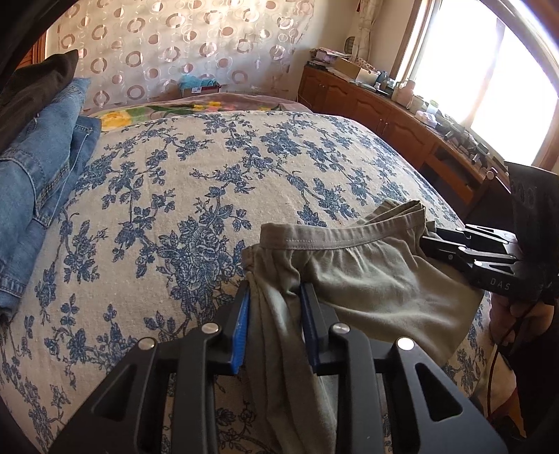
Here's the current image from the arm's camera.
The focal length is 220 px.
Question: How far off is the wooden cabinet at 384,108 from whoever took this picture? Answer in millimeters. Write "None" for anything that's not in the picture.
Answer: 1132

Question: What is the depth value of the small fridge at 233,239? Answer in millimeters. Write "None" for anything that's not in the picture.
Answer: None

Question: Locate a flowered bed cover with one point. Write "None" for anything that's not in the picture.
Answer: 192,168

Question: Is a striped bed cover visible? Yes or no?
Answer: No

